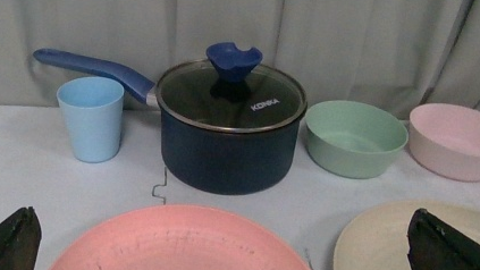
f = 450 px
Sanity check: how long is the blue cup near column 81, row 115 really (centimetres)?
It's about 10.2 cm long.

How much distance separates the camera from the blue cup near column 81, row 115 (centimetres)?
Around 50.2 cm.

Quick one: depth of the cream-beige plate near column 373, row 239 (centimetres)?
Its depth is about 43.3 cm.

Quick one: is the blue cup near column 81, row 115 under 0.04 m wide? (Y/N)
N

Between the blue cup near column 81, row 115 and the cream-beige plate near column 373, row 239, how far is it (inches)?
roughly 12.8 in

